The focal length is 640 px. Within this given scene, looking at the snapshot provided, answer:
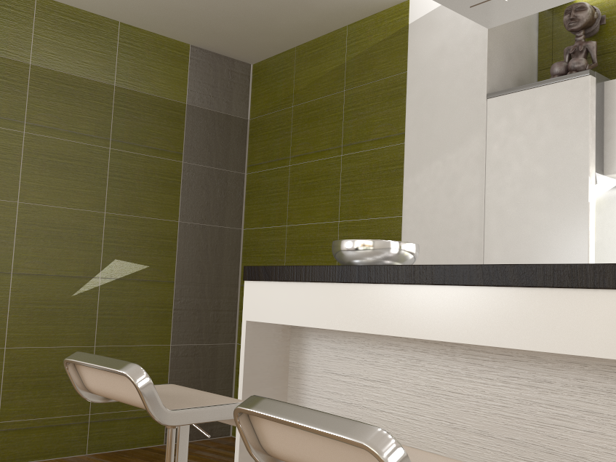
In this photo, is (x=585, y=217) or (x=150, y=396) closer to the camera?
(x=150, y=396)

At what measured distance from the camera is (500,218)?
3.10 metres

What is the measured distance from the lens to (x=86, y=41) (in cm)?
408

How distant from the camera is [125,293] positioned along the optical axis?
13.7ft

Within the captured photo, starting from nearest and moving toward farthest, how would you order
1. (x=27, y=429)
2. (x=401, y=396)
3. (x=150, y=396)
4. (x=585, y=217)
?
(x=150, y=396) < (x=401, y=396) < (x=585, y=217) < (x=27, y=429)

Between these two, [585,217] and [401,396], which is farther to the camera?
[585,217]

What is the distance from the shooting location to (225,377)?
15.2 ft

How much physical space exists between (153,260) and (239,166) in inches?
38.3

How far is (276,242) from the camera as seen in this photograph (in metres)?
4.45

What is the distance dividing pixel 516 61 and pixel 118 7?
2409 millimetres

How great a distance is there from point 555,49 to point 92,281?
9.95ft

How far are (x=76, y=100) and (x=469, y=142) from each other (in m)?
2.40

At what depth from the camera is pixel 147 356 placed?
4251mm

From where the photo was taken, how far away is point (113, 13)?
4.11m

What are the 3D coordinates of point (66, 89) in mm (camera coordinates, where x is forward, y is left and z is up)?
(3994, 1482, 871)

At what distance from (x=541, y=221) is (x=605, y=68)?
952 millimetres

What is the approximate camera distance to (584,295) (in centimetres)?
136

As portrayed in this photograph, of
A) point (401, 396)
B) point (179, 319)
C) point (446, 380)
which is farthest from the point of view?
point (179, 319)

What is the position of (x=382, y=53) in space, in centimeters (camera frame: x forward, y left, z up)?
(383, -45, 105)

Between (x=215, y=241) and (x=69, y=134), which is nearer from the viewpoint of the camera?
(x=69, y=134)

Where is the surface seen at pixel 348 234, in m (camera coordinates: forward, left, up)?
(3.91, -0.24, -0.02)

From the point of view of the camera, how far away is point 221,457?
4.03 metres

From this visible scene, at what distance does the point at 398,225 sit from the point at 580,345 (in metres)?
2.26
